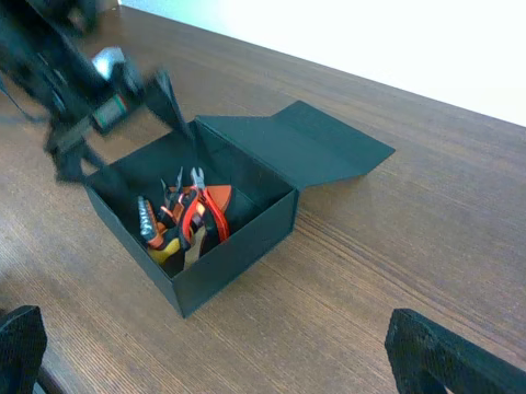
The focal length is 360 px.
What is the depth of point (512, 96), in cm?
57.8
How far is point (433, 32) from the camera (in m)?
0.60
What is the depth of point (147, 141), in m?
0.62
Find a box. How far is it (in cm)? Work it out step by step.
Position in the image: (285, 152)
Endpoints: (195, 118), (287, 235)
Size in pixels = √((287 - 195)² + (235 - 118)²) = 149 px
Physical size ≈ 21.1 cm
Distance from the camera = focal length × physical size / size in pixels = 360 × 21.1 / 149 = 51.0 cm
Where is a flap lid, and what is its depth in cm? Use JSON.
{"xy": [317, 151], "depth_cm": 54.4}
